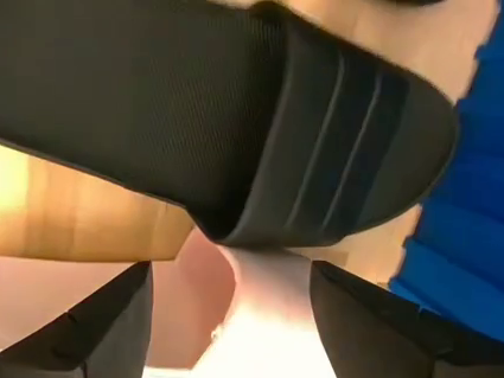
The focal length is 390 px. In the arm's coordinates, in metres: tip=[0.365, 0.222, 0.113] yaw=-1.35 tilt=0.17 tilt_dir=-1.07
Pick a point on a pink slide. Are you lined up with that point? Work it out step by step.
Pink slide: pixel (235, 309)
Where the gripper would land: (198, 196)
Offset right in the image ≈ 0.005 m
Offset up in the image ≈ -0.028 m
Image right, in the arm's axes = (cos(yaw), sin(yaw)) = (cos(-1.35), sin(-1.35)) = (0.219, -0.976)
Image up, in the arm's axes = (-sin(yaw), cos(yaw)) = (0.976, 0.219)
Move = offset right × image right + offset up × image up = 0.005 × (0.219, -0.976) + (-0.028) × (0.976, 0.219) = (-0.026, -0.011) m
Goal = tip + move = (0.365, 0.222) + (-0.026, -0.011) = (0.339, 0.211) m
Distance to move = √((-0.026)² + (-0.011)²) = 0.028 m
Lined up (within 0.02 m)? 0.028 ≥ 0.02, so no
